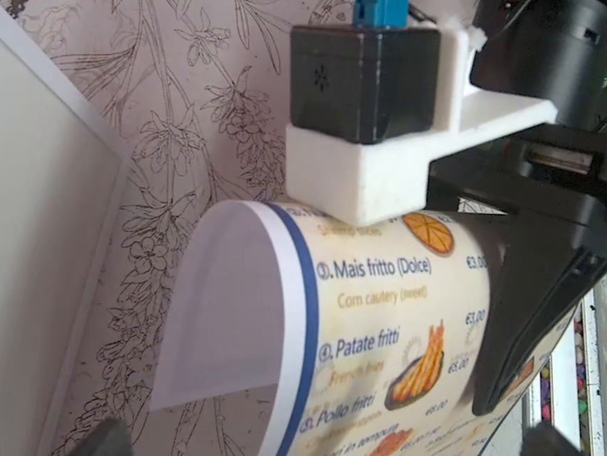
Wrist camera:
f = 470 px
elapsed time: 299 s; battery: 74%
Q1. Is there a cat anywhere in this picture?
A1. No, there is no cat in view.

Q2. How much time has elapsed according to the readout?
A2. The elapsed time is 299 seconds.

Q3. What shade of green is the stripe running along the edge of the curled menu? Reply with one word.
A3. Blue

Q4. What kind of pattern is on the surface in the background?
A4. Line-drawn flowers and leaves

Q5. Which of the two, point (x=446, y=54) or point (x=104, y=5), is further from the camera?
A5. point (x=104, y=5)

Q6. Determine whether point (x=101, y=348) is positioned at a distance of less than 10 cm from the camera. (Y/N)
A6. N

